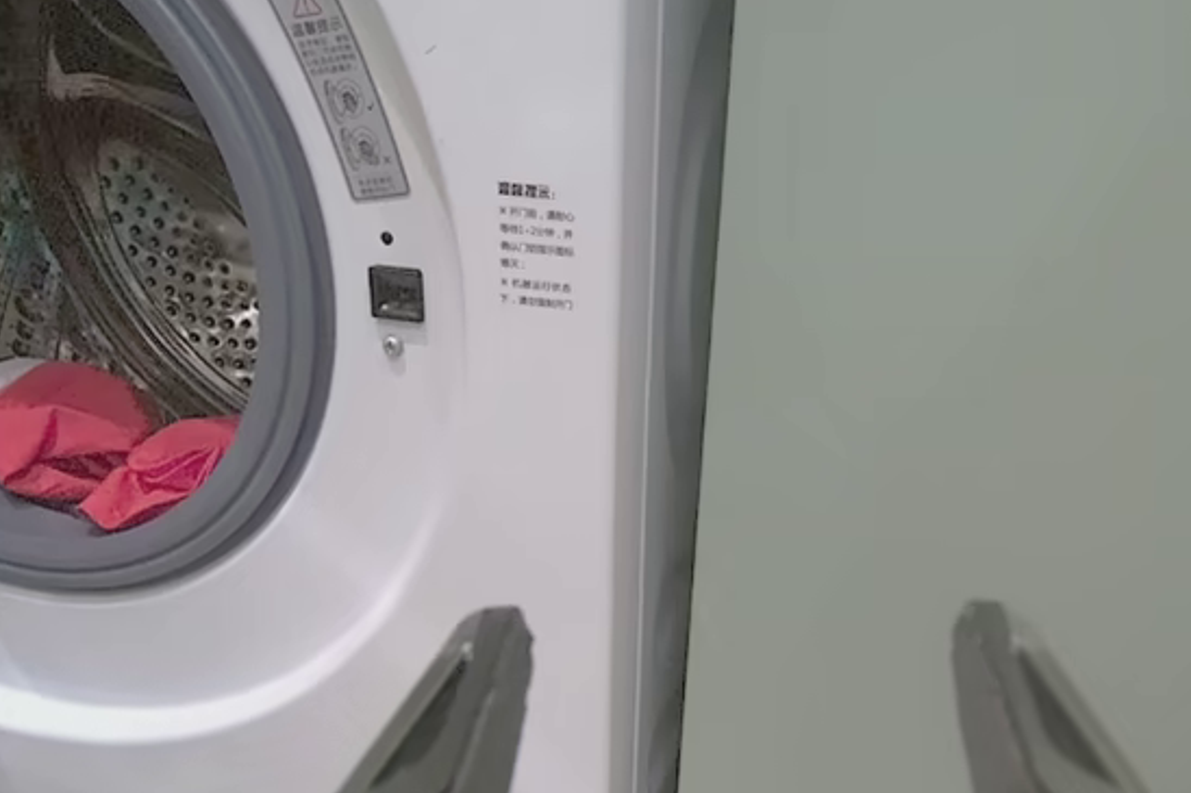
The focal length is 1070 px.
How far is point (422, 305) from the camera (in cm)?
46.0
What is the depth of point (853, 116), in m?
0.40
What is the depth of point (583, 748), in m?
0.53
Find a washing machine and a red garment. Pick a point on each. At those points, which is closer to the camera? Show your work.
Washing machine: pixel (324, 144), depth ≈ 43.7 cm
Red garment: pixel (120, 496), depth ≈ 58.7 cm
Depths: 43.7 < 58.7
Closer: washing machine
